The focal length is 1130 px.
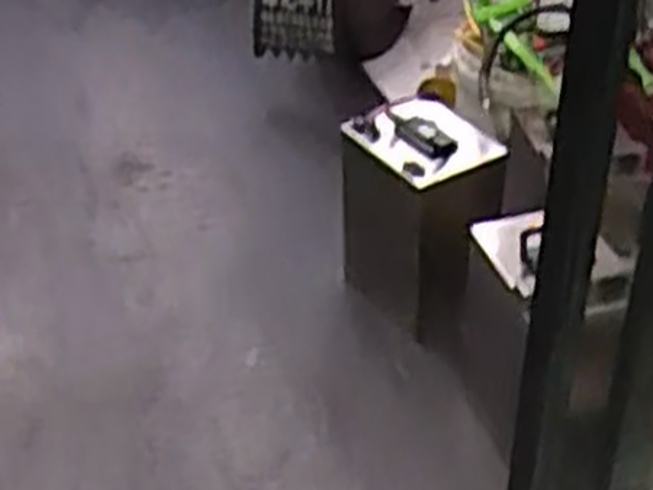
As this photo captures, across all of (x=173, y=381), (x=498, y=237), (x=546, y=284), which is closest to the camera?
(x=546, y=284)

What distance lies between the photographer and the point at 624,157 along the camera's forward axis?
1.788 metres

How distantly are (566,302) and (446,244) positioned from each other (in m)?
0.480

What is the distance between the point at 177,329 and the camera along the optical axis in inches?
75.07

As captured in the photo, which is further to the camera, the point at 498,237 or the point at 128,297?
the point at 128,297

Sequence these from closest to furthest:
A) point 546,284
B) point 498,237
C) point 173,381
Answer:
1. point 546,284
2. point 498,237
3. point 173,381

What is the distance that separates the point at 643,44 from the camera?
1.867 meters

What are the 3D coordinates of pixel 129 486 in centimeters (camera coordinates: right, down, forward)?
(-30.1, 37.1, 174.9)

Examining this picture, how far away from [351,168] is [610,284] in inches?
20.09

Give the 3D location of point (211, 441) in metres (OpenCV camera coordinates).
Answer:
(-0.178, 0.305, 1.759)

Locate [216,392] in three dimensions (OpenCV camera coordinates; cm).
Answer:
(-17.3, 23.5, 180.5)

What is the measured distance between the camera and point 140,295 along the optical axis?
1972mm

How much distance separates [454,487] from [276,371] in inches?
14.59

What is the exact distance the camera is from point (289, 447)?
1.730m

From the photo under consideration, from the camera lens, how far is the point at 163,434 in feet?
5.847

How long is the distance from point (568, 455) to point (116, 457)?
699 millimetres

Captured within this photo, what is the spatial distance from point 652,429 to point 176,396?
0.742 metres

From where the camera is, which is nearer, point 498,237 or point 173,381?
point 498,237

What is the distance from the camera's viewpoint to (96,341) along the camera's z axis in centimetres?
197.2

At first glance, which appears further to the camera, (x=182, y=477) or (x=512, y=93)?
(x=512, y=93)

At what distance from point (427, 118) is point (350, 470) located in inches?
23.07

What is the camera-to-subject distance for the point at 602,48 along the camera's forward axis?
1181 millimetres

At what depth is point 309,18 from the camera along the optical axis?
2.496m
